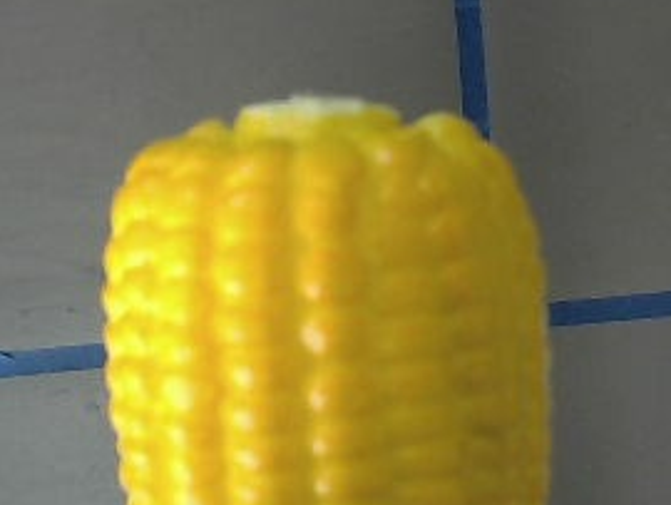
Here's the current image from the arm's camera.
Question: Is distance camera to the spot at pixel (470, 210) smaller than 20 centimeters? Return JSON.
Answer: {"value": true}

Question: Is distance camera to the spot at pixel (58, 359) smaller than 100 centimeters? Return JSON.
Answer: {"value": true}

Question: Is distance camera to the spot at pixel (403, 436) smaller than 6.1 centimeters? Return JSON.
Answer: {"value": false}

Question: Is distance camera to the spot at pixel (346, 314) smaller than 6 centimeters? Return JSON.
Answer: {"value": false}

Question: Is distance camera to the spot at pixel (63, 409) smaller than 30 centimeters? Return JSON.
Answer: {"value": false}

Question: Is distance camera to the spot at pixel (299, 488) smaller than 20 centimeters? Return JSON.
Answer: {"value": true}

